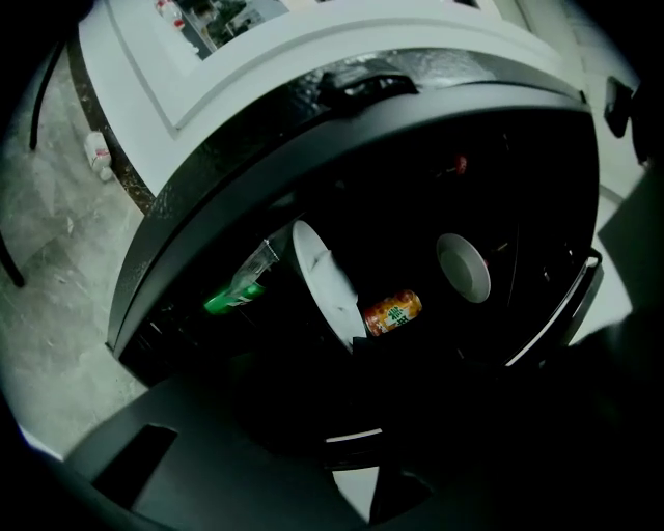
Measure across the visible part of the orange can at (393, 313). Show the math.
True span: about 6.1 cm
Endpoints: (385, 298), (400, 326)
Apparent span = sqrt((400 - 385)^2 + (326 - 298)^2) = 32 px
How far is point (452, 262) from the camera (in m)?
0.270
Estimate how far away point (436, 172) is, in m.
0.222
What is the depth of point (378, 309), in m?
0.289
